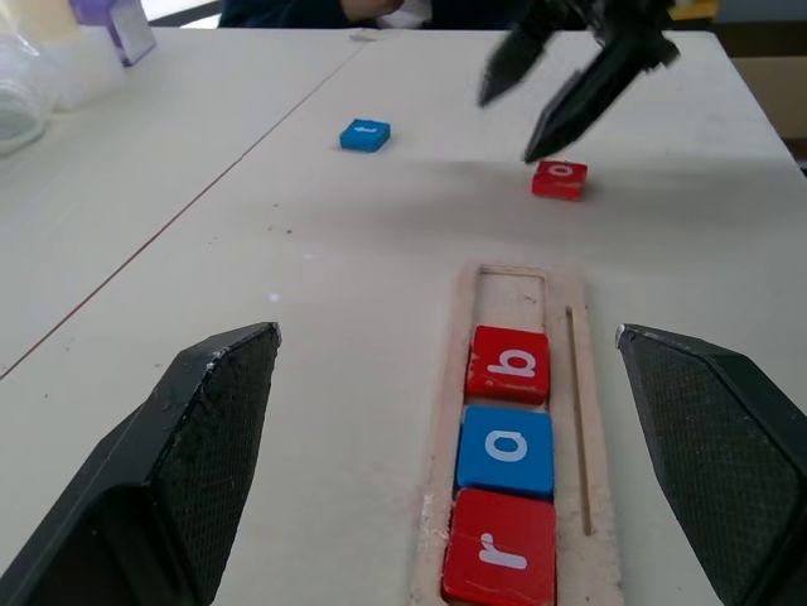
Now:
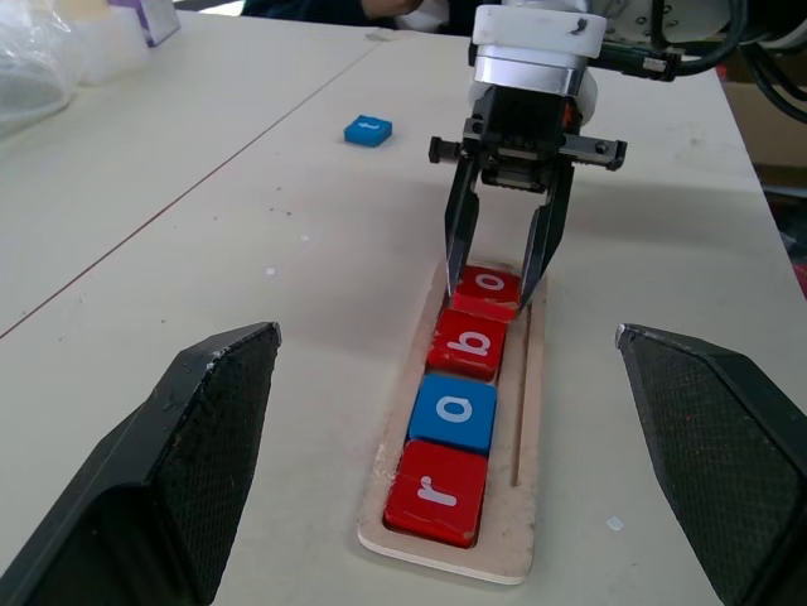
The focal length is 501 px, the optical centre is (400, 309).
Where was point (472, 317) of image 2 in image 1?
[510, 332]
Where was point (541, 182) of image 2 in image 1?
moved
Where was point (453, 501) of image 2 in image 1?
[522, 563]
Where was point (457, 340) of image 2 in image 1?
[497, 361]
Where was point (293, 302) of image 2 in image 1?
[304, 331]
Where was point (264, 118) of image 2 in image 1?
[252, 130]
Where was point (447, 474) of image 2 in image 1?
[509, 528]
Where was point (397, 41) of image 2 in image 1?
[383, 39]
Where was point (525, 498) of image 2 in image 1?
[604, 549]
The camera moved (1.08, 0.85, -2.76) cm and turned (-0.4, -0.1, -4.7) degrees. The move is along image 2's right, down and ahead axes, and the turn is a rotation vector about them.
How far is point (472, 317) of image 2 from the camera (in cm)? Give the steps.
In image 1: (510, 332)
Lens distortion: small
Without the rotation = (510, 332) rotated by (0.4, 0.1, 4.7) degrees = (509, 337)
Shift in x = 509 - 472 = 37 px
Pixels from centre = 509 - 400 = 109 px
Depth = (focal length · move right - pixels from centre · move ahead) / shift = (501 · 1.08 - 109 · (-2.76)) / 37 = (541.08 - (-300.84)) / 37 = 841.92 / 37 = 22.8 cm
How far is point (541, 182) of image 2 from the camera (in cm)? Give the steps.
In image 1: it moved, so can't triangulate
Estimated depth ≈ 24.5 cm
